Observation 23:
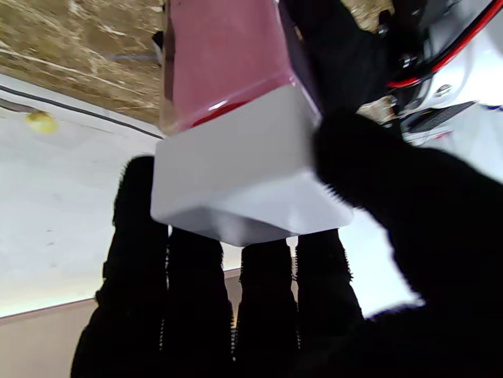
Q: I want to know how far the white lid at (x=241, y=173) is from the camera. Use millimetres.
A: Roughly 84 mm from the viewpoint.
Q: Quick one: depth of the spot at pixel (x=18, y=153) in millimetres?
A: Maybe 422 mm.
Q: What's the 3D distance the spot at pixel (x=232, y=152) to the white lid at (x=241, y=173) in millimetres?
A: 8 mm or so.
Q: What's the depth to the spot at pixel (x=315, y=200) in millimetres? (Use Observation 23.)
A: It's about 88 mm away.
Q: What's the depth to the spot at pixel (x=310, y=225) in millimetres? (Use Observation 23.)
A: That's 108 mm.
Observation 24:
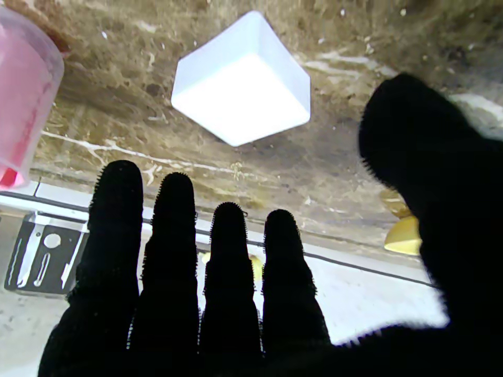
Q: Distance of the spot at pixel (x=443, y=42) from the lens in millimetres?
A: Somewhere near 145 mm.
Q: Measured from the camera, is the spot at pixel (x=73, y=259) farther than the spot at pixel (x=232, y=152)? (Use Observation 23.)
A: yes
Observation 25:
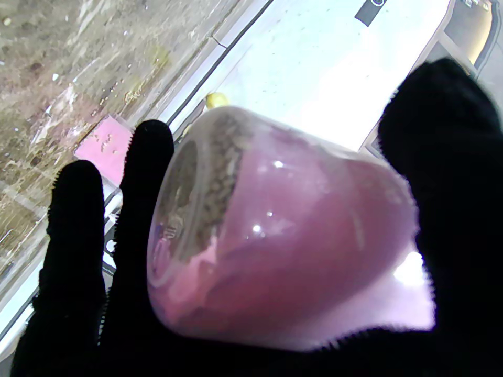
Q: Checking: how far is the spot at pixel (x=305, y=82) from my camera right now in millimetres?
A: Around 571 mm.
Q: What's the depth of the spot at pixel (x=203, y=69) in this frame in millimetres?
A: Looks like 552 mm.
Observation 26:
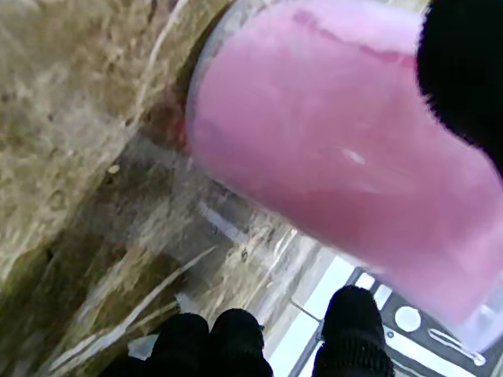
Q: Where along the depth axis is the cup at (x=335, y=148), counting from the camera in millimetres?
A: Roughly 101 mm from the viewpoint.
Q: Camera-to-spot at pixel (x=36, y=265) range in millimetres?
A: The camera is 101 mm from the spot at pixel (x=36, y=265).
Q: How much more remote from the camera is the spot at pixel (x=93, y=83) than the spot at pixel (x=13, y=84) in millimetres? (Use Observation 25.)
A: My estimate is 70 mm.
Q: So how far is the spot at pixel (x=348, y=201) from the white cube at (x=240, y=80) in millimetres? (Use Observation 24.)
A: Roughly 262 mm.
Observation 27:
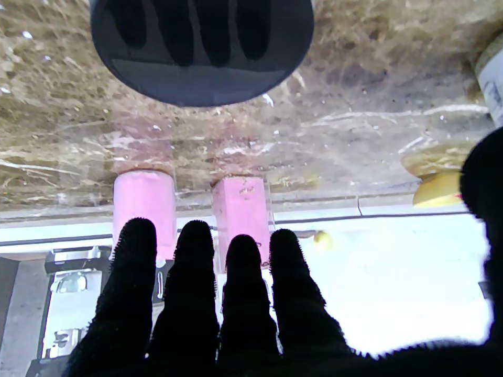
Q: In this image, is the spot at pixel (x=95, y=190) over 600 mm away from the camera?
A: no
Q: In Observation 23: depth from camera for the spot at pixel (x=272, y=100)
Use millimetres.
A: 85 mm or so.
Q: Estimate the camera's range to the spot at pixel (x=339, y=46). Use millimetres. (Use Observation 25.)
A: Around 597 mm.
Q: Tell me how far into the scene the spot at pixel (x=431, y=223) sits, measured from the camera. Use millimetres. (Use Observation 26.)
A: Somewhere near 94 mm.
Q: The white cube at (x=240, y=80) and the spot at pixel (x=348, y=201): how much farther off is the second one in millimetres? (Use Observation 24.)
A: The spot at pixel (x=348, y=201) sits 222 mm further back.
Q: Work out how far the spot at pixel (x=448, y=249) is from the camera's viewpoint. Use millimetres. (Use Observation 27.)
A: Roughly 608 mm from the viewpoint.
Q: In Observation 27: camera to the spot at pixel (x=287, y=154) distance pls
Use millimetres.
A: I'd estimate 276 mm.
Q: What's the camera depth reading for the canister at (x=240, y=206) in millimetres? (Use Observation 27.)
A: The depth is 317 mm.
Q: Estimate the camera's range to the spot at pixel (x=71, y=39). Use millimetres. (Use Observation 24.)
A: I'd say 151 mm.
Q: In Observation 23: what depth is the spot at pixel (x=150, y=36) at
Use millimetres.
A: Around 401 mm.
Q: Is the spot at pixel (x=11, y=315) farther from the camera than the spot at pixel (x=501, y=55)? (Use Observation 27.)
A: yes
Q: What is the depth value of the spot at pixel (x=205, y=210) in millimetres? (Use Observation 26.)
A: Its depth is about 156 mm.
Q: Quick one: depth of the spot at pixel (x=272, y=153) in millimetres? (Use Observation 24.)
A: Approximately 257 mm.
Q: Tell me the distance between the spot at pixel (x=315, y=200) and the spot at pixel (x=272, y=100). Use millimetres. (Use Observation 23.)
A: I get 33 mm.
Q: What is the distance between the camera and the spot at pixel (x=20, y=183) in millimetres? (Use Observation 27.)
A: 271 mm from the camera.
